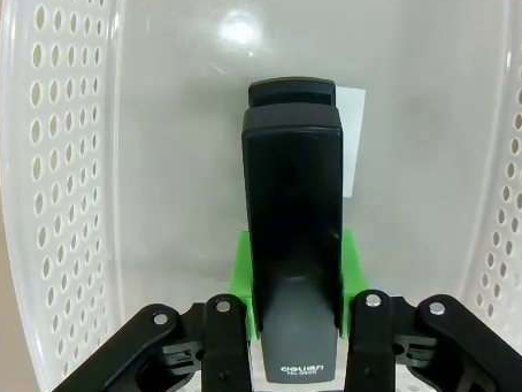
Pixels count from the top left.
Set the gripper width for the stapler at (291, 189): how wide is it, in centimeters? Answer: Approximately 2.5 cm
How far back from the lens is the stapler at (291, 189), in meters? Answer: Approximately 0.107 m
